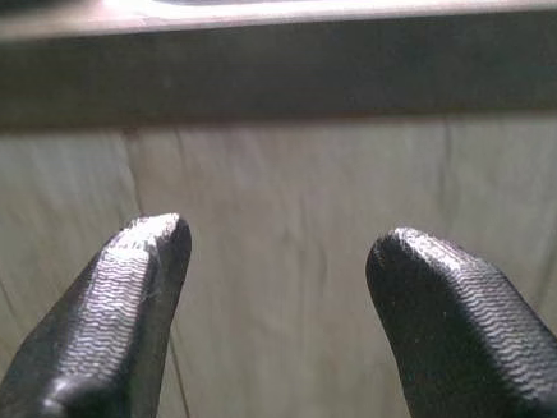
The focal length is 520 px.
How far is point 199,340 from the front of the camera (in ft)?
1.996

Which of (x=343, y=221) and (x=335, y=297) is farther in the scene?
(x=335, y=297)

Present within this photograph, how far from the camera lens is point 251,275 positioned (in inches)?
21.41

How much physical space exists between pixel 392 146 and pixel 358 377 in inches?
12.26

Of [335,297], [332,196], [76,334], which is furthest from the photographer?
[335,297]

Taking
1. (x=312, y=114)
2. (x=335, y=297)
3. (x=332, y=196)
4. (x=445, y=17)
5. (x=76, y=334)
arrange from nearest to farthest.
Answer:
(x=76, y=334) < (x=445, y=17) < (x=312, y=114) < (x=332, y=196) < (x=335, y=297)

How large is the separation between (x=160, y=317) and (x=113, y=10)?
1.447 ft

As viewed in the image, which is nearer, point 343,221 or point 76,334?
point 76,334

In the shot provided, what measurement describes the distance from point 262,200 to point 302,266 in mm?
90

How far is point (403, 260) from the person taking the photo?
0.092 metres

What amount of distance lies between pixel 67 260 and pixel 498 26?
1.503ft

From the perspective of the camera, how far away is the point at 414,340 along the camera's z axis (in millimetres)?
87

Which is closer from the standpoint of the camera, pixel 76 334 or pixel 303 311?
pixel 76 334

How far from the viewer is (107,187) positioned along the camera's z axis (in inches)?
19.14

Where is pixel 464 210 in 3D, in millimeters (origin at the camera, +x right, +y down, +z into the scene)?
(166, 1, 480)

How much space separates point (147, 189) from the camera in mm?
486

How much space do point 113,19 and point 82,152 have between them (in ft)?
0.404

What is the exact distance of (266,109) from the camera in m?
0.417

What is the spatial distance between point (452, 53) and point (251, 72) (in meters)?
0.149

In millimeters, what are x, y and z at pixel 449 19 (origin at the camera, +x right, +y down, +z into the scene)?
(119, -133, 369)

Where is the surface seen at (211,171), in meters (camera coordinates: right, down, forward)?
(-0.062, -0.034, 0.470)

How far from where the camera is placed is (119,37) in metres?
0.386

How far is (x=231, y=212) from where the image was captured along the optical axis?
496 mm
